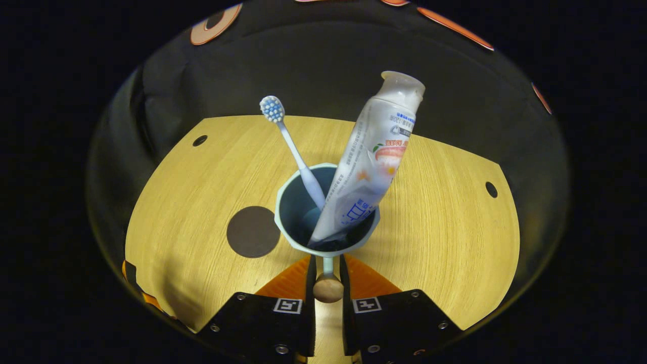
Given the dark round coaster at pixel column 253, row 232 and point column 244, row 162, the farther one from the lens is point column 244, row 162.
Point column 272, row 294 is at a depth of 2.9 inches.
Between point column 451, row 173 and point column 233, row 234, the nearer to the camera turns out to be point column 233, row 234.
